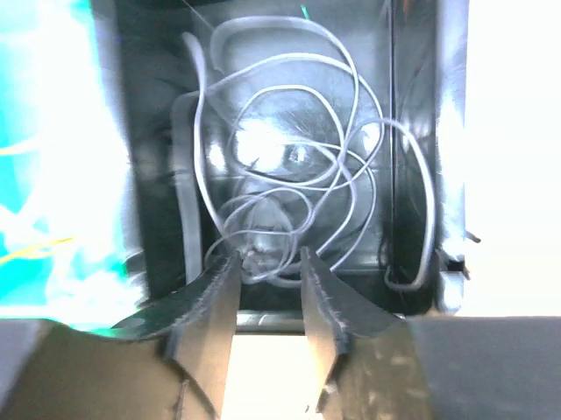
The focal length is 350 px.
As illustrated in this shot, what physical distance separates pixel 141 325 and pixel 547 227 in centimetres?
19.4

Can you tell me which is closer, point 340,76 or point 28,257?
point 340,76

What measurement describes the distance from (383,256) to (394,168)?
4.8 cm

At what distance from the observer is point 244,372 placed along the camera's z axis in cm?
21.5

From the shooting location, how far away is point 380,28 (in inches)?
6.57

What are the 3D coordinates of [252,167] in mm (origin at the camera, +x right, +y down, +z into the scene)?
(-16, -25, 189)

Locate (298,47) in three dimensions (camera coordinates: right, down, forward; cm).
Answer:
(0.8, -8.3, 17.4)

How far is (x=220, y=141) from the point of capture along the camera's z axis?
18.9 cm

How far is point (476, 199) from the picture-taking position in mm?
176

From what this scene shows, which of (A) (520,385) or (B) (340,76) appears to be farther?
(B) (340,76)

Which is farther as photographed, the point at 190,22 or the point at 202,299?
the point at 190,22

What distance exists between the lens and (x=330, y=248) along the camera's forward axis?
192 mm

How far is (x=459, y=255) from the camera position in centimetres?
11.7

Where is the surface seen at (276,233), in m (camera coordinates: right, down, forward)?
(-0.003, 0.012, 0.195)

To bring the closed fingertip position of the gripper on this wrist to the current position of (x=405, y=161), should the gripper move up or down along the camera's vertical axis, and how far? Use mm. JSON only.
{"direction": "up", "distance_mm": 43}

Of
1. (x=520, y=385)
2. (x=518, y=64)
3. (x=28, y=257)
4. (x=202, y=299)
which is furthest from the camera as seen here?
(x=28, y=257)

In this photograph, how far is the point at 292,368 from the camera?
0.210 m

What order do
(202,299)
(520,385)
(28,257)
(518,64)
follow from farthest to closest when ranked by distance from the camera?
(28,257) → (518,64) → (202,299) → (520,385)

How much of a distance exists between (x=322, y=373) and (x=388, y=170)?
0.406 feet

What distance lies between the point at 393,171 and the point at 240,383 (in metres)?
0.158

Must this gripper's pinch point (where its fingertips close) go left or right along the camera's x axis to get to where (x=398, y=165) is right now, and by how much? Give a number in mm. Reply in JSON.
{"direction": "right", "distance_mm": 64}

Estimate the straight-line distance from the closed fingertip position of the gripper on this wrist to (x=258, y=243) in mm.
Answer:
49

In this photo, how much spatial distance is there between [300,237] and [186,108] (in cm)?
9.3

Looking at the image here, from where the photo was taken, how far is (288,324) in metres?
0.162

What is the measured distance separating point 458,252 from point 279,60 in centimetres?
12.5

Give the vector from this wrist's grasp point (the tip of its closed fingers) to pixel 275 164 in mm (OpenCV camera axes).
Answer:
(2, -45, 38)

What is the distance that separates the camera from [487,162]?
0.172 metres
